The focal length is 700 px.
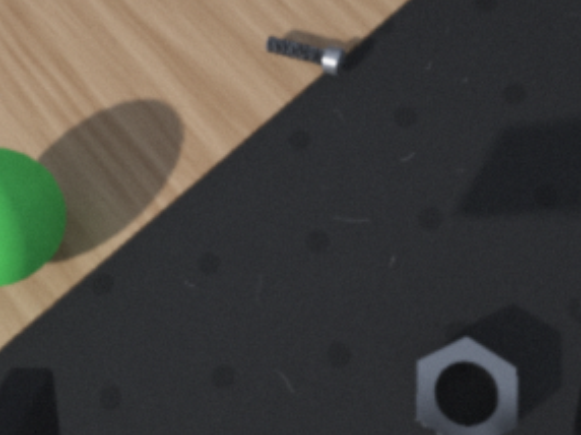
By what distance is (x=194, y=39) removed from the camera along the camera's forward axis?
0.810ft

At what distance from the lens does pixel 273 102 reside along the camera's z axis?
23.4cm

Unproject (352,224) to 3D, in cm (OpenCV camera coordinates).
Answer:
(2.0, 0.2, 22.0)

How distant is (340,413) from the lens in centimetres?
20.4

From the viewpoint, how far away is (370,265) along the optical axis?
0.215 m

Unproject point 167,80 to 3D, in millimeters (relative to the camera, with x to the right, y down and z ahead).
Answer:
(-43, -48, 244)

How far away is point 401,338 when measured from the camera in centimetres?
20.7

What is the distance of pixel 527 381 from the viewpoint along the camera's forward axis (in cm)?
19.8

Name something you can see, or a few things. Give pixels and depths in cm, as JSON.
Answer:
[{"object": "bolt", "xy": [307, 53], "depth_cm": 23.0}, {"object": "nut", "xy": [500, 395], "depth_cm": 18.6}]

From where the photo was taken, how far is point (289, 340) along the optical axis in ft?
0.696

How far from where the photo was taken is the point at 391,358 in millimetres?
206
